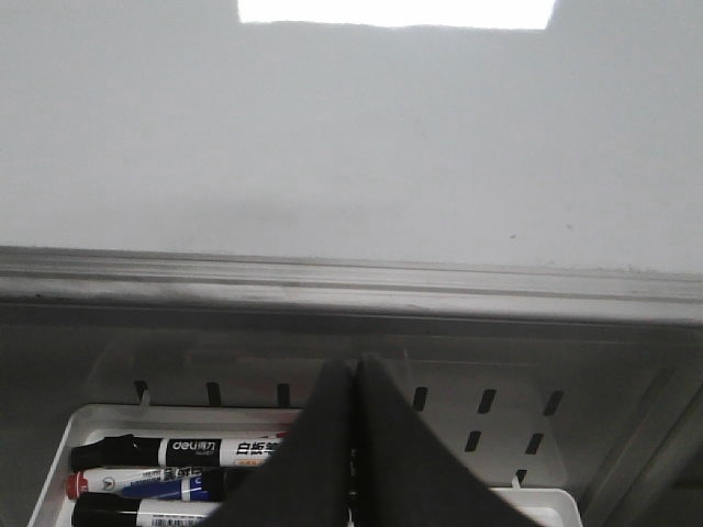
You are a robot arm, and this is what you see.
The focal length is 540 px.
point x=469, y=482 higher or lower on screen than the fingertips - lower
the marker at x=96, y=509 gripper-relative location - left: 5 inches, down: 6 inches, forward: 4 inches
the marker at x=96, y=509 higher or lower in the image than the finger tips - lower
